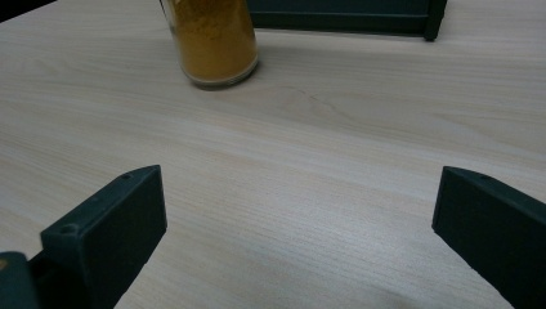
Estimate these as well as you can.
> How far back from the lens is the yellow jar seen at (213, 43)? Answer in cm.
26.9 cm
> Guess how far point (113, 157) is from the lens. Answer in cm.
25.2 cm
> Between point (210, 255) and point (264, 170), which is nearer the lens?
Point (210, 255)
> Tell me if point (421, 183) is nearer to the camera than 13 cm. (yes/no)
No
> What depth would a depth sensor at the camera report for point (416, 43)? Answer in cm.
31.4 cm
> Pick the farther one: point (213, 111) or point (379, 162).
Point (213, 111)
